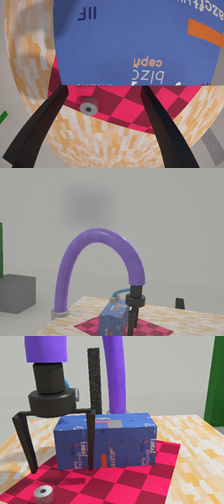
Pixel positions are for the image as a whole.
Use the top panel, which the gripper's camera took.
The distance between the lens and the box located at (139, 42) is 4.8 centimeters.
The distance between the lens and the gear located at (90, 104) is 16.6 centimeters.
The distance between the lens and the spot at pixel (43, 26) is 12.0 centimeters.
